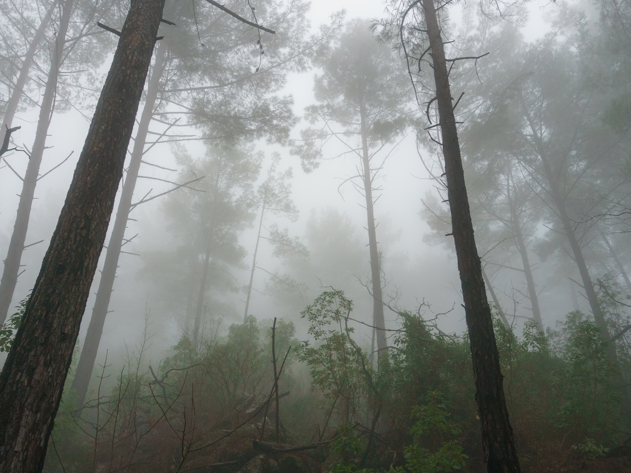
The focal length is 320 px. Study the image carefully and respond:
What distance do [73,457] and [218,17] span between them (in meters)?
10.9

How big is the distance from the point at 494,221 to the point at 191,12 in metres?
21.7

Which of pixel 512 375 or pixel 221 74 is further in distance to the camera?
pixel 221 74

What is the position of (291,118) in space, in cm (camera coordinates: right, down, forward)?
(-76, -360, 970)

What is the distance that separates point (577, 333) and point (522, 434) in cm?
337

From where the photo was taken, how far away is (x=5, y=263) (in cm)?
676

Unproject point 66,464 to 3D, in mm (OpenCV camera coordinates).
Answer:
(-3886, 3541, 4762)

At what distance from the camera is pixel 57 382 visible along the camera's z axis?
1.96 m

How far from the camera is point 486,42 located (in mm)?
14939

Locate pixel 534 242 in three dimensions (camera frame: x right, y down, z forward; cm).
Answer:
(1397, 39, 2115)

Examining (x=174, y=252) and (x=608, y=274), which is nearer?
(x=608, y=274)

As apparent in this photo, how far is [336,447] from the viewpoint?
372 centimetres

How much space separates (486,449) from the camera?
9.76 ft

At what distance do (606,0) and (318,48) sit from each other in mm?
8939

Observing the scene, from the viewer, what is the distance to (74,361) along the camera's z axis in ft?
26.0

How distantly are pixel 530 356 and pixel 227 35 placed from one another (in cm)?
1132

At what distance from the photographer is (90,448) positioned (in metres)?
4.97

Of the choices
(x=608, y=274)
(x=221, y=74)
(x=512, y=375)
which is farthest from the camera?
(x=608, y=274)

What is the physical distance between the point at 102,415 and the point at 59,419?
2.47 meters

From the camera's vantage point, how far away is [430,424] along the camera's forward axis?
4.36 meters

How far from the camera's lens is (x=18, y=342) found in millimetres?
1912

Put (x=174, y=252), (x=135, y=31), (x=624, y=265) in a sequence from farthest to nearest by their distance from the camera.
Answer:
(x=624, y=265), (x=174, y=252), (x=135, y=31)

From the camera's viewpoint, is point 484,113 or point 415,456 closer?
point 415,456
